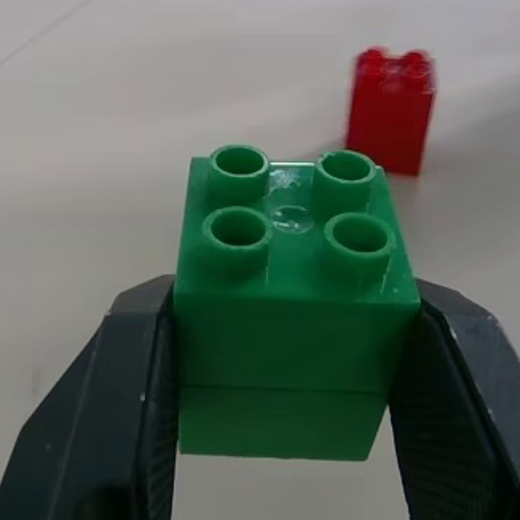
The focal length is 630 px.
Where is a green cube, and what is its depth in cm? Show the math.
Position in the image: (297, 302)
Edge pixels: (174, 297), (417, 309)
Apparent size = √((417 − 174)² + (309 − 297)²) = 243 px
Real size ≈ 3.1 cm
Depth = focal length × real size ÷ apparent size = 630 × 3.1 ÷ 243 = 8.0 cm
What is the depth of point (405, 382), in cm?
8.4
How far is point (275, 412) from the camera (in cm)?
9.3
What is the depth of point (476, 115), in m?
0.29
